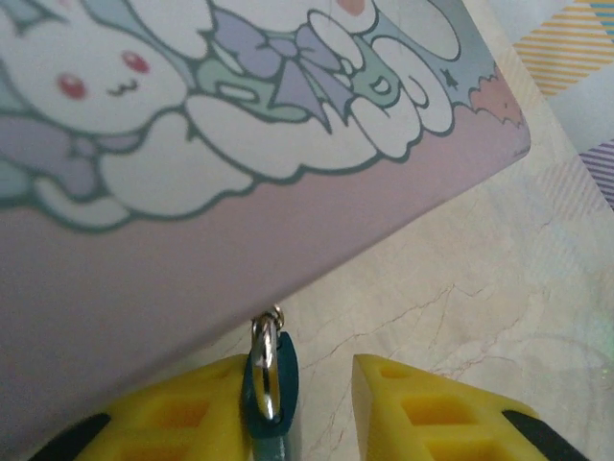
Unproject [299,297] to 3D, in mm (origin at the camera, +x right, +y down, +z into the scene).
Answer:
(-1, 22, 129)

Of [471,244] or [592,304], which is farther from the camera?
[592,304]

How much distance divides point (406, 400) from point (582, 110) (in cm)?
58.4

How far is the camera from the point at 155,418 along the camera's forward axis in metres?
0.068

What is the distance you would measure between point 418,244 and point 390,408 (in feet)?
0.420

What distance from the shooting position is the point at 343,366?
13.0 cm

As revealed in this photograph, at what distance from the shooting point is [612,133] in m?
0.486

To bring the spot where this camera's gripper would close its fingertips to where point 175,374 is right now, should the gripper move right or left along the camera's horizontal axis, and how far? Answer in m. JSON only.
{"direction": "left", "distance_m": 0.033}

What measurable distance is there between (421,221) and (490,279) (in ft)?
0.200

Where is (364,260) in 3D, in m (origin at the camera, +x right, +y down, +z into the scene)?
(0.026, 0.012, 0.155)

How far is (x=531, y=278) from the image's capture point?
0.249 meters

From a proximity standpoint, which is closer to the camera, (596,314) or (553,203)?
(596,314)

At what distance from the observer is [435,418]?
0.072m

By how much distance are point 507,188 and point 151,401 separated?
286 mm

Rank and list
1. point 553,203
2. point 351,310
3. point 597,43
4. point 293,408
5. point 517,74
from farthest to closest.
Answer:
point 597,43
point 517,74
point 553,203
point 351,310
point 293,408

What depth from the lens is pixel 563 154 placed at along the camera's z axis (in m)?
0.419

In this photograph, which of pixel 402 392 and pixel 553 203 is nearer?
pixel 402 392

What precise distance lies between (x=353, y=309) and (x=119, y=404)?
9.2 cm

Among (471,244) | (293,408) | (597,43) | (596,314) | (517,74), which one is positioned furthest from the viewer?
(597,43)

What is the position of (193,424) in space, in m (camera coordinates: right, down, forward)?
(-0.020, 0.036, 0.071)

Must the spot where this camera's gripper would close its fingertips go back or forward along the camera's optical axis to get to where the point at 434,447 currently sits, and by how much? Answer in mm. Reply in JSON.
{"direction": "back", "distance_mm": 36}

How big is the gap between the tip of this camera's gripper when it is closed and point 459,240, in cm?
14.8

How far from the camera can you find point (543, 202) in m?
0.318

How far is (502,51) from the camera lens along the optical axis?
1.371ft

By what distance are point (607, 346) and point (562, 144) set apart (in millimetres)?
247

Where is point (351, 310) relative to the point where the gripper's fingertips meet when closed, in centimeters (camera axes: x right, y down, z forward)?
(1.8, -0.6, 4.8)

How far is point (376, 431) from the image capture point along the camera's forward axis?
0.067 metres
